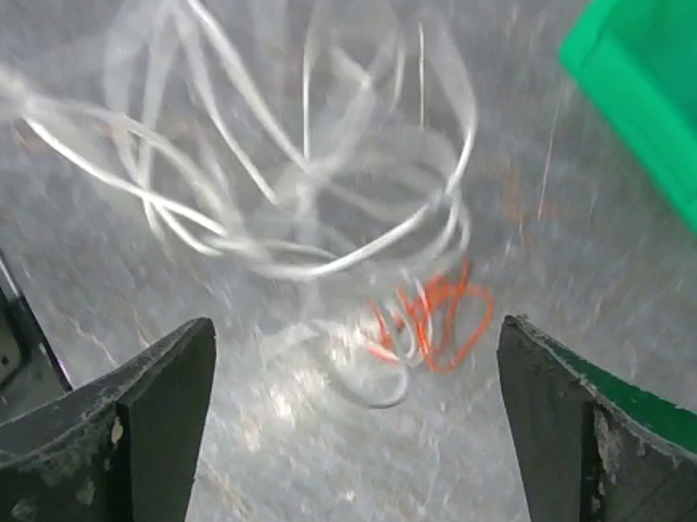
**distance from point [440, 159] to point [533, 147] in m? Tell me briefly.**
I get 0.054 m.

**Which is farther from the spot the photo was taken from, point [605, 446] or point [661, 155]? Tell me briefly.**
Point [661, 155] sits farther back.

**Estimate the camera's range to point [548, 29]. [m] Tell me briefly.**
The depth is 0.362 m.

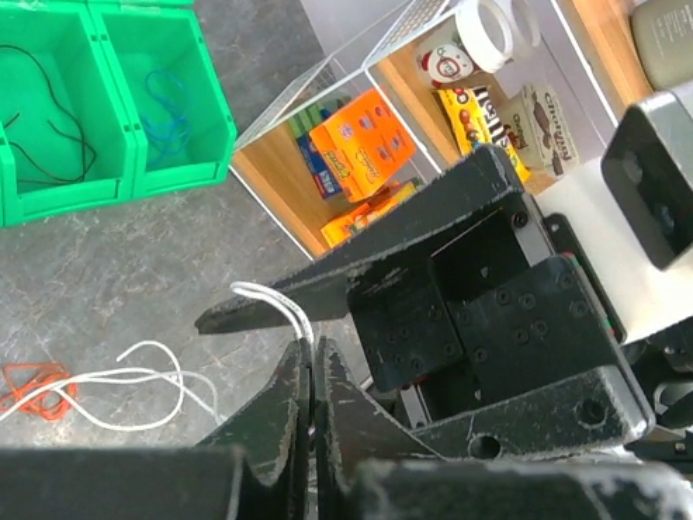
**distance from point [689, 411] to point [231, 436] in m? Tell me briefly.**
I get 0.275 m.

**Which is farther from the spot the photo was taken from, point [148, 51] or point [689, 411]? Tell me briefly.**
Point [148, 51] sits farther back.

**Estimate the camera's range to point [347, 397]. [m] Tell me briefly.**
The depth is 0.100 m.

